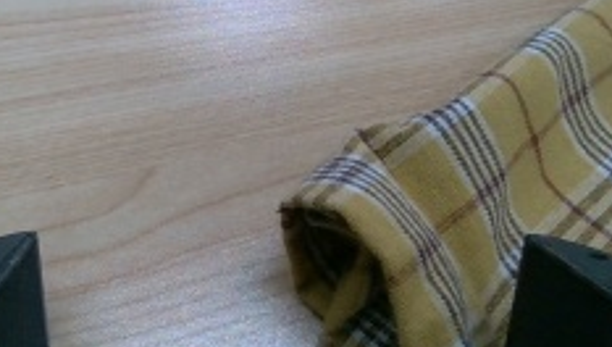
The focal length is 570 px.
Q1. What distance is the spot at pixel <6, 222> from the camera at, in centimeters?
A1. Roughly 10.7 centimeters.

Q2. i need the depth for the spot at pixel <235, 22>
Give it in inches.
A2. Approximately 5.8 inches.

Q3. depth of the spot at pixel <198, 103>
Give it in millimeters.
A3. Somewhere near 130 millimeters.

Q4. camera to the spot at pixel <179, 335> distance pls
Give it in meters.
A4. Maybe 0.099 meters.

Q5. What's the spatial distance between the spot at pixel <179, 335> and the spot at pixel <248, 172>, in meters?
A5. Close to 0.038 meters.

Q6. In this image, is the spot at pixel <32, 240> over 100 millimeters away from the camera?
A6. no

